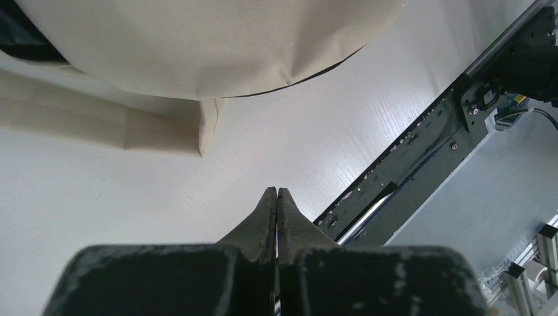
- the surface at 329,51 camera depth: 20 centimetres.
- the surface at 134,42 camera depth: 16 centimetres.
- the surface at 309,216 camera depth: 34 centimetres.
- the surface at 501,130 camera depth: 45 centimetres.
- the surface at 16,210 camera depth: 21 centimetres.
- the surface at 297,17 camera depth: 19 centimetres.
